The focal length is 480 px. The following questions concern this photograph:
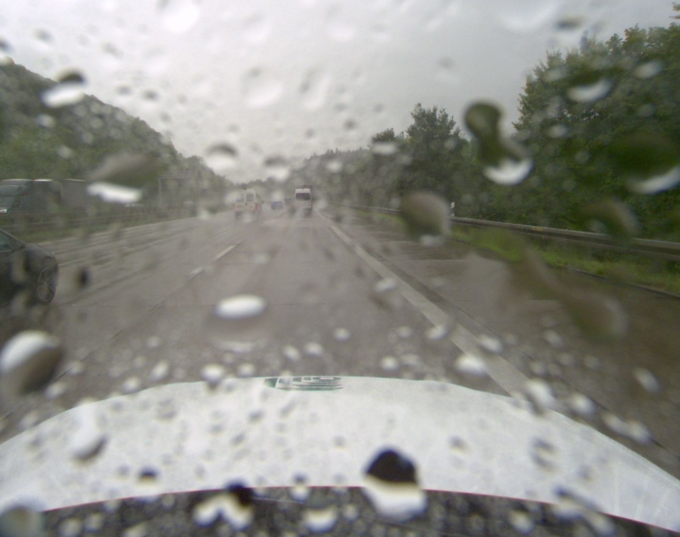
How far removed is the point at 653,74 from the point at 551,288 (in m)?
9.35

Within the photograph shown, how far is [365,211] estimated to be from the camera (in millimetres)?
45459

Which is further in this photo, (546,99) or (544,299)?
(546,99)

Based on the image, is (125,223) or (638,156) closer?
(638,156)

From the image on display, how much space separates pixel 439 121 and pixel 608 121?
2613cm

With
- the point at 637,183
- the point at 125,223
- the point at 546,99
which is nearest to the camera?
the point at 637,183

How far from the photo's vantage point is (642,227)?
14.8 meters

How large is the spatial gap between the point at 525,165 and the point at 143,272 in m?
17.0

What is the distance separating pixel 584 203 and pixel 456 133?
27971 mm

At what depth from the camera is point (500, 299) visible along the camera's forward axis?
23.7 feet

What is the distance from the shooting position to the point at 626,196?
1523 centimetres

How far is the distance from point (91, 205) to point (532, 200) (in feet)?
74.7

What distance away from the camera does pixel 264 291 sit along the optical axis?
7.76 m

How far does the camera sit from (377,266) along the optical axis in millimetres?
10708

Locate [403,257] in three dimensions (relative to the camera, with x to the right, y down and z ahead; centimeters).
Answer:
(149, -31, 1211)

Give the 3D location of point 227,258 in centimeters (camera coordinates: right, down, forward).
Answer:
(-296, -28, 1228)

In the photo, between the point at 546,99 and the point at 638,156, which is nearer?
the point at 638,156

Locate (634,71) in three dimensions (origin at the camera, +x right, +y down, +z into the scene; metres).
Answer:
(8.34, -5.61, 13.90)

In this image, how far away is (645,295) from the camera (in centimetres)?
813

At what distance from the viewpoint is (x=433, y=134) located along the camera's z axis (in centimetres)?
4106

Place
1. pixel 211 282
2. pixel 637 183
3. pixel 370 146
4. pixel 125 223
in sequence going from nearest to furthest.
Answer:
pixel 211 282 < pixel 637 183 < pixel 125 223 < pixel 370 146

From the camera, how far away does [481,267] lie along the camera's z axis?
408 inches

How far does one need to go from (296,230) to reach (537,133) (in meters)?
32.5
